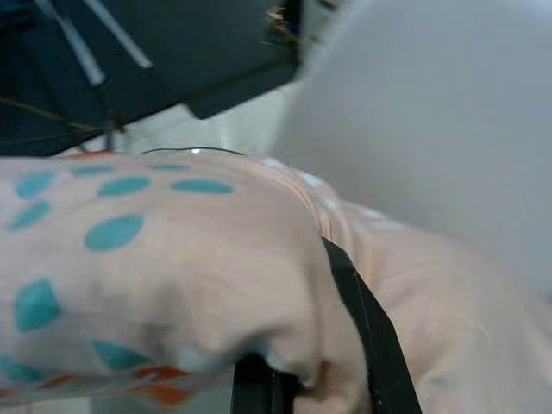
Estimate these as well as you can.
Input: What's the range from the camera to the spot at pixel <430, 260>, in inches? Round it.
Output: Roughly 4 in
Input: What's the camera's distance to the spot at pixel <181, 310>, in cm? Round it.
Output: Roughly 6 cm
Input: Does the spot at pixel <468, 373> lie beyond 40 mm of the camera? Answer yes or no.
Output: Yes
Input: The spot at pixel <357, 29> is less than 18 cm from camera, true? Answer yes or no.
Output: No
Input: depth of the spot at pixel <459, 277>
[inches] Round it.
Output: Roughly 4 in
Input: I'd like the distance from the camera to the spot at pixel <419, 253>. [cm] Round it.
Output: Roughly 11 cm
